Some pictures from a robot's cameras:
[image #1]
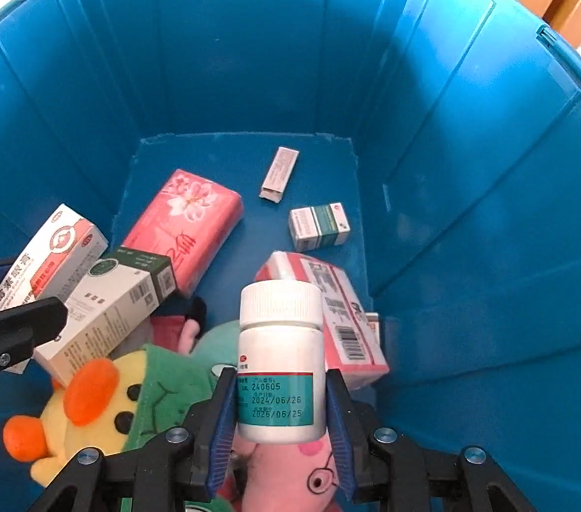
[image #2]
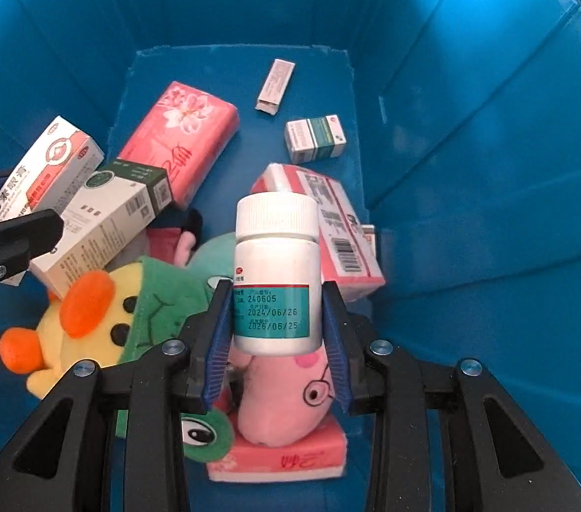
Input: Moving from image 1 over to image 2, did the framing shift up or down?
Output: Down.
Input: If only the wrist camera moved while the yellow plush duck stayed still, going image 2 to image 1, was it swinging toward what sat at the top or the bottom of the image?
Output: The top.
